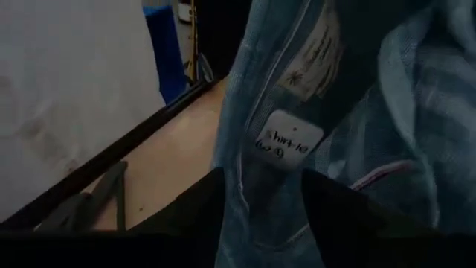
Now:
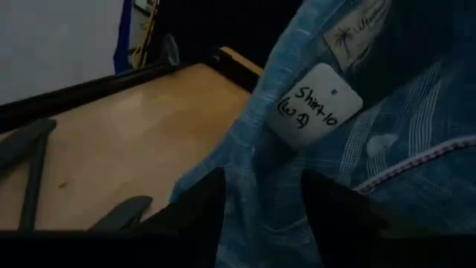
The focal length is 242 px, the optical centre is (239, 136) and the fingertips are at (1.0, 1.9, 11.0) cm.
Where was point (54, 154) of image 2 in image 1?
[133, 186]
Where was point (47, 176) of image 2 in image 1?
[129, 205]
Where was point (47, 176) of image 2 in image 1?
[130, 205]
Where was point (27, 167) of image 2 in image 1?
[116, 201]
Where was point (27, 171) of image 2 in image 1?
[116, 204]
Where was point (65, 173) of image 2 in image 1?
[143, 198]
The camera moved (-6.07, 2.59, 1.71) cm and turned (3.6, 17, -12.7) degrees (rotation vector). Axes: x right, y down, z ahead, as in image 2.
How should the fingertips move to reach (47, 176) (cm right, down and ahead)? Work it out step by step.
In image 1: (129, 205)
Lens distortion: small
Corrected for the turn = (129, 205) rotated by (-3.6, -17, 12.7) degrees = (3, 198)
Parallax in x = 3 − 47 = -44 px
Pixels from centre = 3 − 239 = -236 px
Depth = (focal length × move right − pixels from centre × move ahead) / parallax = (242 × (-6.07) − (-236) × 1.71) / (-44) = (-1468.94 − (-403.56)) / (-44) = -1065.38 / (-44) = 24.2 cm
Right of the camera ≈ -19.6 cm
Down from the camera ≈ 4.1 cm
From the fingertips = (right, down, depth) − fingertips = (-19.6, 4.1, 24.2) − (1.0, 1.9, 11.0) = (-20.6, 2.2, 13.2) cm
Is that point where the fingertips would close? no
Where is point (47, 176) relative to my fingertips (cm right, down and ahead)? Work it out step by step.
In image 1: (130, 205)
Lens distortion: small
Corrected for the turn = (130, 205) rotated by (-3.6, -17, 12.7) degrees = (4, 198)
Parallax in x = 4 − 47 = -43 px
Pixels from centre = 4 − 239 = -235 px
Depth = (focal length × move right − pixels from centre × move ahead) / parallax = (242 × (-6.07) − (-235) × 1.71) / (-43) = (-1468.94 − (-401.85)) / (-43) = -1067.09 / (-43) = 24.8 cm
Right of the camera ≈ -20.0 cm
Down from the camera ≈ 4.2 cm
From the fingertips = (right, down, depth) − fingertips = (-20.0, 4.2, 24.8) − (1.0, 1.9, 11.0) = (-21.0, 2.3, 13.8) cm
Is that point where the fingertips would close? no
